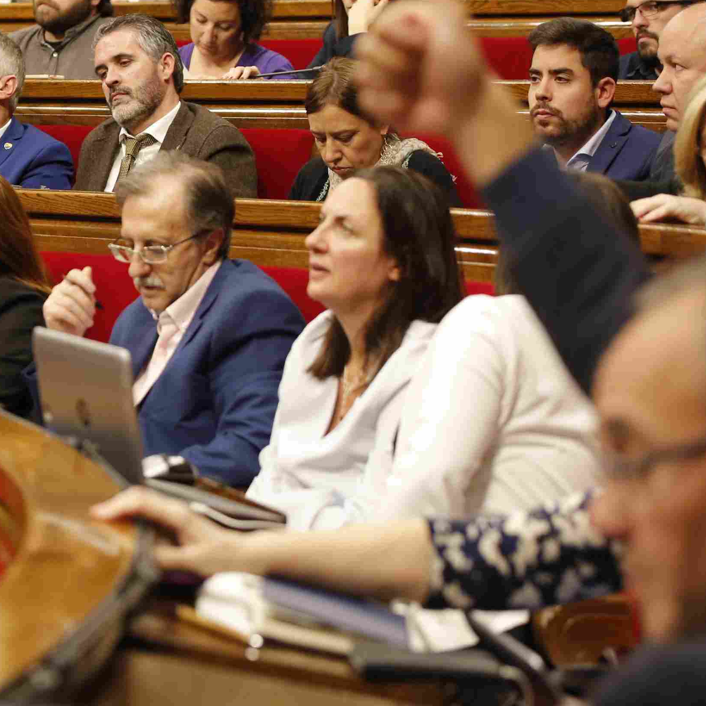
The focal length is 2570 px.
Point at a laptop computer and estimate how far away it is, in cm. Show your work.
Location: (114, 421)
Opposite edges: (31, 344), (253, 530)
Size in the image = √((253 - 31)² + (530 - 344)²) = 290 px
True size ≈ 30.8 cm
Distance = focal length × true size / size in the image = 2570 × 30.8 / 290 = 273.0 cm
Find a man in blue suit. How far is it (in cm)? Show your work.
Location: (190, 321)
Opposite edges: (150, 159), (233, 486)
Size in the image = √((233 - 150)² + (486 - 159)²) = 337 px
True size ≈ 47.4 cm
Distance = focal length × true size / size in the image = 2570 × 47.4 / 337 = 361.5 cm
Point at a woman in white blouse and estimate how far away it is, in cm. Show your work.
Location: (357, 343)
Opposite edges: (304, 524), (410, 171)
Size in the image = √((410 - 304)² + (524 - 171)²) = 369 px
True size ≈ 46.4 cm
Distance = focal length × true size / size in the image = 2570 × 46.4 / 369 = 323.2 cm
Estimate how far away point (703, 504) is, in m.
2.055
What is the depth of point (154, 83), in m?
4.504
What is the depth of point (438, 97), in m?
2.376
